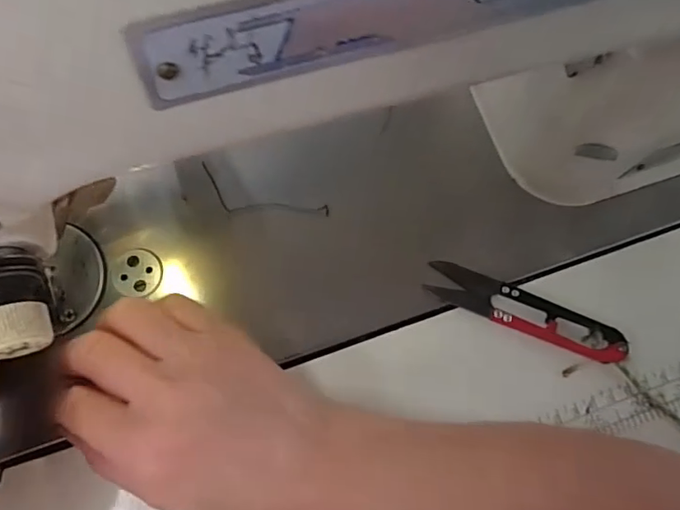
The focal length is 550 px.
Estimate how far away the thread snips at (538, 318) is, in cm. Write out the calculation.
Endpoints: (428, 264), (628, 343)
True size: about 11.3 cm
Apparent size = sqrt((628 - 428)^2 + (343 - 264)^2) = 215 px
Depth = focal length * true size / apparent size = 550 * 11.3 / 215 = 28.9 cm
